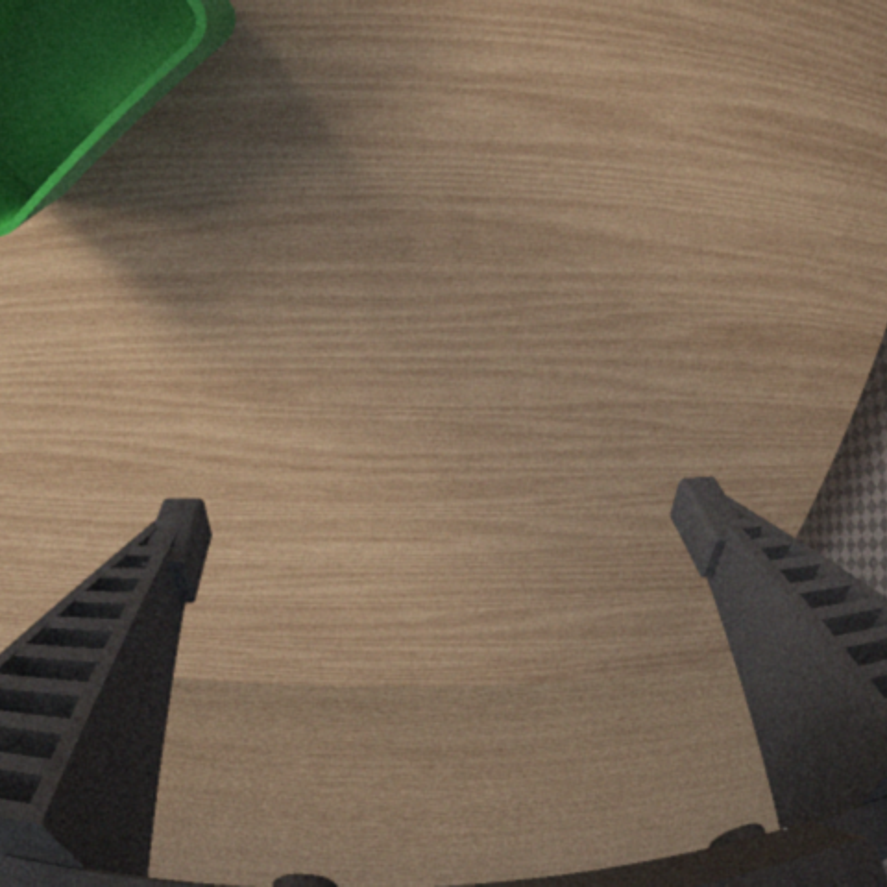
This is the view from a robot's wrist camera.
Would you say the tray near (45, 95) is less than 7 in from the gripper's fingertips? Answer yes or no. No
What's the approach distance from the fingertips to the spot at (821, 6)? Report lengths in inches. 7.6 in
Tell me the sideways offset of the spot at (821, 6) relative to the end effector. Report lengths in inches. 7.4 in right
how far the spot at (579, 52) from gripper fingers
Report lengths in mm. 222 mm
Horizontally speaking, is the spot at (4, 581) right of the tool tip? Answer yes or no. No
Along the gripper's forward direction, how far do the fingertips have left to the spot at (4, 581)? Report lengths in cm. 21.8 cm
